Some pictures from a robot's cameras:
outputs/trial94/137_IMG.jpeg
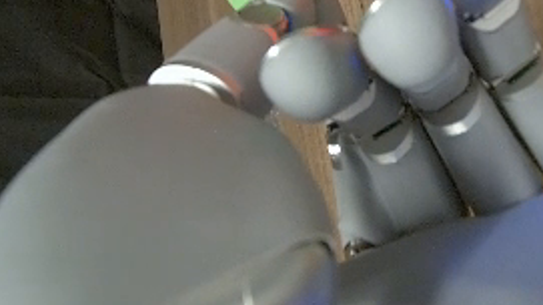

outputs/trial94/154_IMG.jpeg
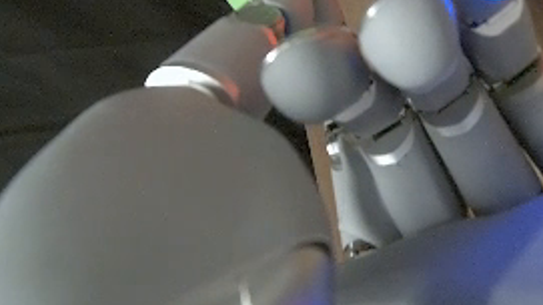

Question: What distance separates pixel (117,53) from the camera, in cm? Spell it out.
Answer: sixty-three centimetres

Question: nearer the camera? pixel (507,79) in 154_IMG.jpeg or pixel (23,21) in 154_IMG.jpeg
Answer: pixel (507,79) in 154_IMG.jpeg

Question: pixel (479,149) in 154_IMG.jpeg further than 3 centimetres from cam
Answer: yes

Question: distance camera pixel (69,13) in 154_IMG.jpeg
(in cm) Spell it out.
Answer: sixty-three centimetres

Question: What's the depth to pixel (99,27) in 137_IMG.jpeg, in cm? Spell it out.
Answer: sixty-three centimetres

